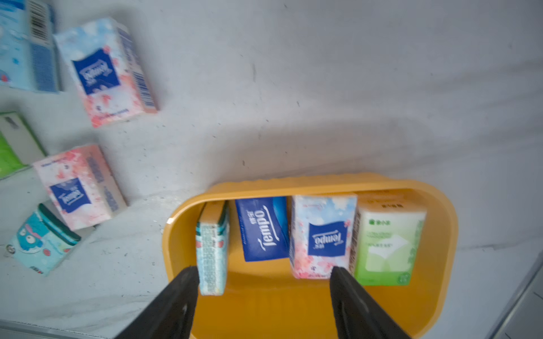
Given the surface at <348, 54> and the surface at <460, 181>, the farther one from the lens is the surface at <460, 181>.
Given the surface at <152, 240> and the surface at <320, 47>, the farther one from the lens is the surface at <152, 240>.
The surface at <439, 137> lies at roughly 0.20 m from the camera.
